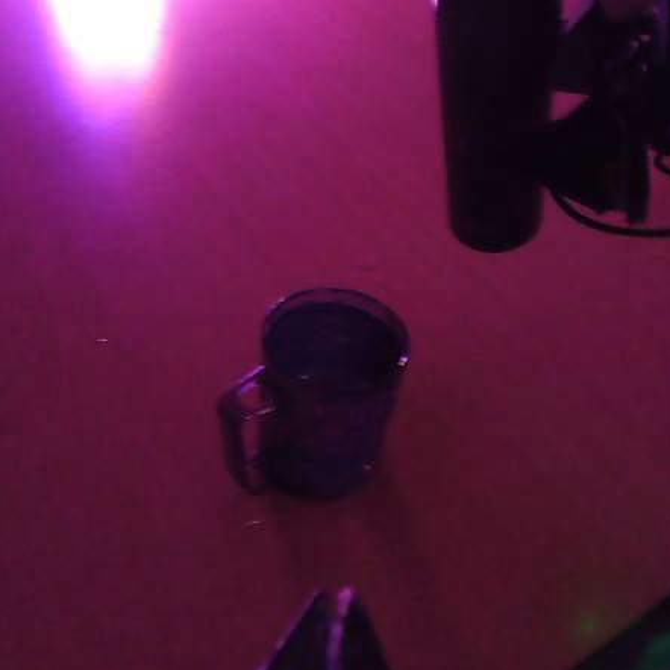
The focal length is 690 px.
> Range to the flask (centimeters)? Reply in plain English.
Roughly 37 cm from the viewpoint.
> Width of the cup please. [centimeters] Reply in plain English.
Approximately 8 cm.
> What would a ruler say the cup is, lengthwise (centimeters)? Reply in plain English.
Approximately 12 cm.
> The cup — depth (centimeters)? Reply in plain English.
Approximately 34 cm.
